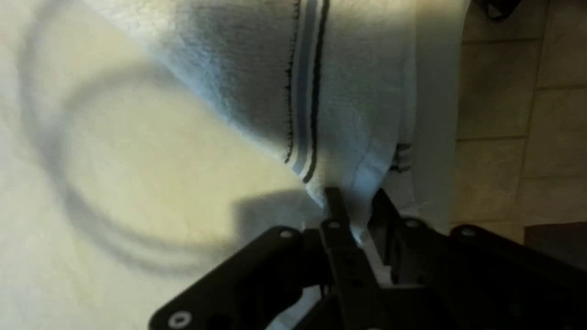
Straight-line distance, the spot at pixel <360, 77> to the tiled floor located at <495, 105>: 118.6 cm.
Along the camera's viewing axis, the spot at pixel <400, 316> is 8.3 cm out.
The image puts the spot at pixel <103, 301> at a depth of 20.2 cm.
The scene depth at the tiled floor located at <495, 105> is 113.2 cm.
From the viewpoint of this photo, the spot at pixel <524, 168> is 120.5 cm away.
